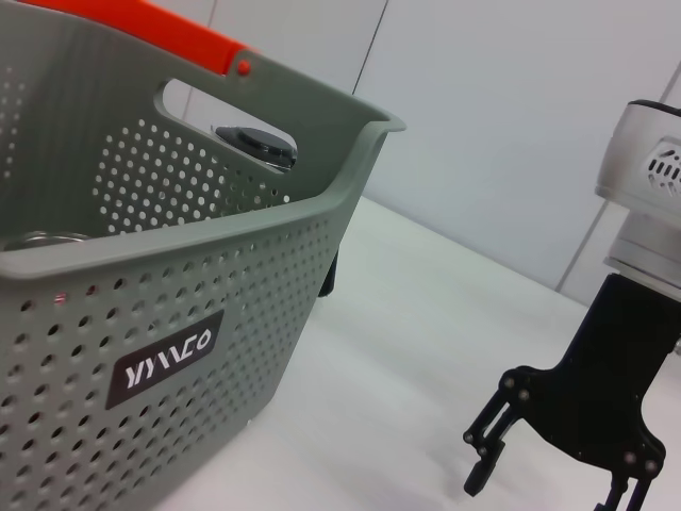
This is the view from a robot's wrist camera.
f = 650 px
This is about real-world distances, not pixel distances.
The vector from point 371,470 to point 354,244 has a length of 38.5 cm.
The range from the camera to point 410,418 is 45.1 cm.
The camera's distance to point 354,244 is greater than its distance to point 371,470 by 35.7 cm.
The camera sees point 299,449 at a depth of 37.8 cm.
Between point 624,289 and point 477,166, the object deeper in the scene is point 477,166.
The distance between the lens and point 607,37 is 77.9 cm.
